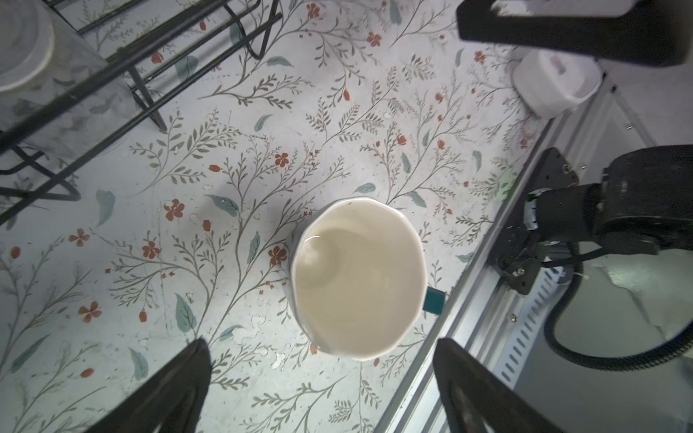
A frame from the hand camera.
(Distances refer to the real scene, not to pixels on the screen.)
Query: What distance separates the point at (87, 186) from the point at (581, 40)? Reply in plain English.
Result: Roughly 31.3 cm.
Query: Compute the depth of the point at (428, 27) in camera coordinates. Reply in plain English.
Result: The point at (428, 27) sits about 31.2 cm away.
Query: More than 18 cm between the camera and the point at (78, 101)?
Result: no
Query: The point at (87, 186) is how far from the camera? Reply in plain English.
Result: Estimated at 19.5 cm.
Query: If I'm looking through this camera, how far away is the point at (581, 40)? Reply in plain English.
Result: About 9.7 cm.
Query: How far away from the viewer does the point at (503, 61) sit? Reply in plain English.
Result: 34.8 cm, roughly.
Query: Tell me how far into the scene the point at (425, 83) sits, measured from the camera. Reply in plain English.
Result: Somewhere near 30.4 cm.
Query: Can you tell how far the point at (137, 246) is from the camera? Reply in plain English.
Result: The point at (137, 246) sits about 20.1 cm away.
